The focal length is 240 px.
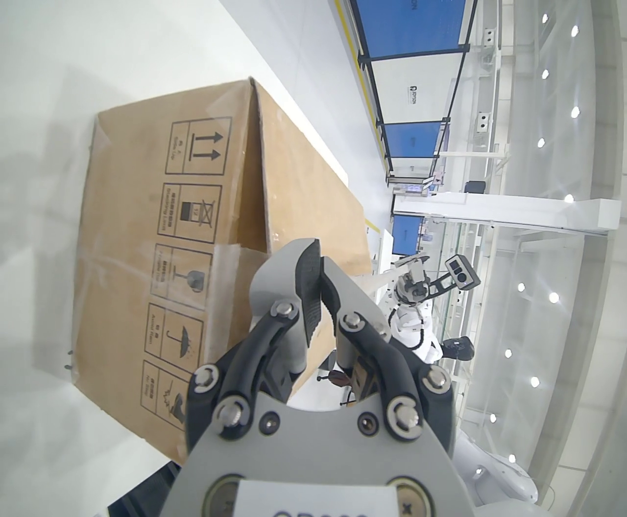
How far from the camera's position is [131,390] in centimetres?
15.3

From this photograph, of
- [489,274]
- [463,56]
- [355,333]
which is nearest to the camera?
[355,333]

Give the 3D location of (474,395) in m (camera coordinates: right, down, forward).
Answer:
(4.079, 3.611, 5.901)

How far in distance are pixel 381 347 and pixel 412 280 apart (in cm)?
40.4

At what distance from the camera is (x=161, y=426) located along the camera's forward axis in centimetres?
14.2

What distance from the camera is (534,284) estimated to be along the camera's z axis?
5579mm

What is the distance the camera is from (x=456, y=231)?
20.133 ft

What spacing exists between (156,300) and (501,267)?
24.660 ft

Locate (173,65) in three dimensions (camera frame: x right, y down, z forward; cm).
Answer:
(-15.1, -20.0, 22.7)

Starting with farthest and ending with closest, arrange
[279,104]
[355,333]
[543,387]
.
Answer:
[543,387]
[279,104]
[355,333]

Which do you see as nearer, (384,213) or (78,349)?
(78,349)

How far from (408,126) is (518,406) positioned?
266.17 inches

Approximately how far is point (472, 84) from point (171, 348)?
21.858 feet

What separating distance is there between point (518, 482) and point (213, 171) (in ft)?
2.674

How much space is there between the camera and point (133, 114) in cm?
15.6

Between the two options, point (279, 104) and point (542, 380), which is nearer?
point (279, 104)

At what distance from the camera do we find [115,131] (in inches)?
6.45

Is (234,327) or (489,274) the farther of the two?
(489,274)

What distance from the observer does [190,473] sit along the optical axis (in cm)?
5.0

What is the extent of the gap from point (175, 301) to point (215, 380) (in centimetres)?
8.7

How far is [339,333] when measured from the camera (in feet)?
0.282

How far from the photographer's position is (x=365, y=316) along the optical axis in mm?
94

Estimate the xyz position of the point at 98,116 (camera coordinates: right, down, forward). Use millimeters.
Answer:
(-179, -115, 175)
